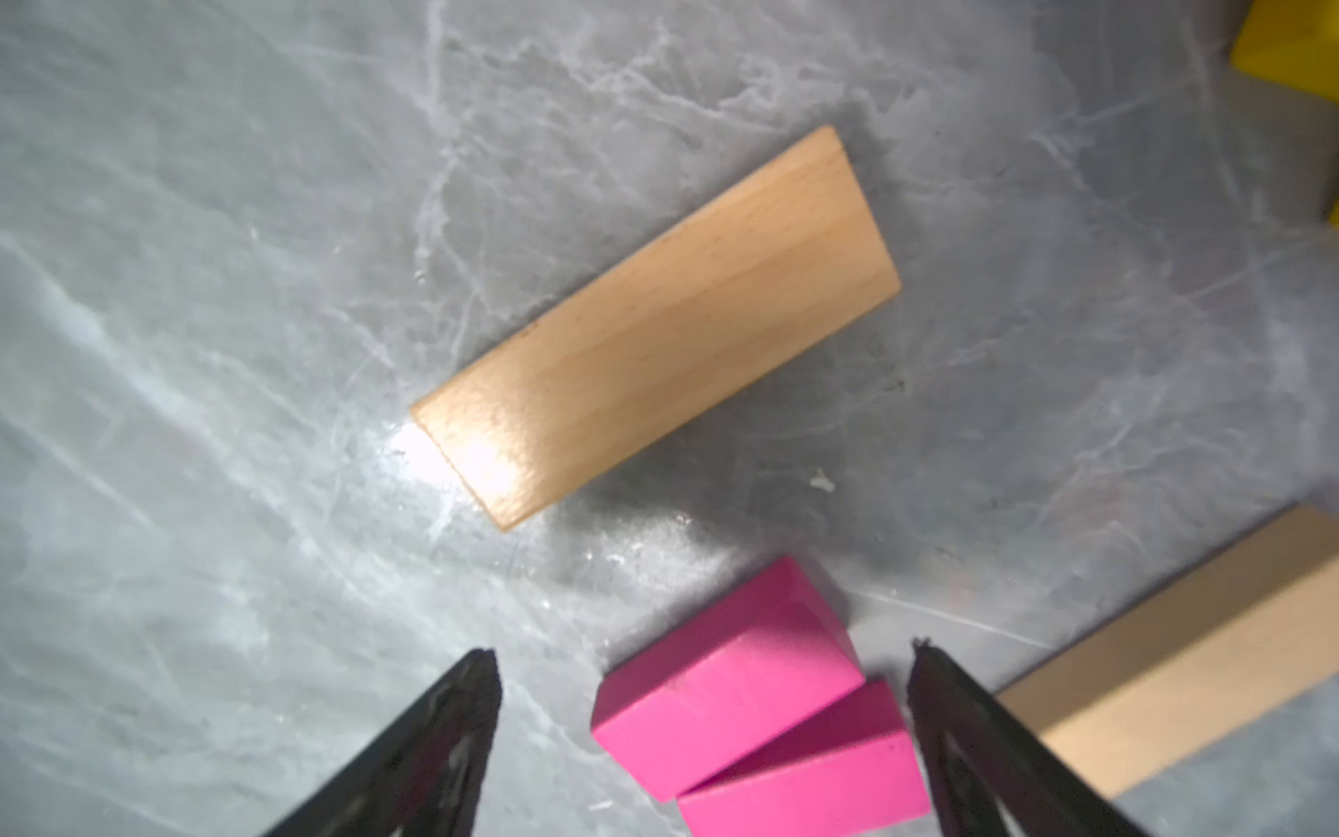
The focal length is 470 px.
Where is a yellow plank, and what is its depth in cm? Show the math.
Pixel: (774, 266)
Opposite edges: (462, 478), (866, 205)
Apparent span = sqrt((866 - 462)^2 + (478 - 205)^2) = 488 px
True span: about 8.8 cm
Distance = focal length * true span / apparent span = 470 * 8.8 / 488 = 8.5 cm
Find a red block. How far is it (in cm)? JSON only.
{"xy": [750, 667], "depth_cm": 10.7}
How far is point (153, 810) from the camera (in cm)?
13.5
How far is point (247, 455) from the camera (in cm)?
10.6
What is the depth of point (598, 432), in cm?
9.1
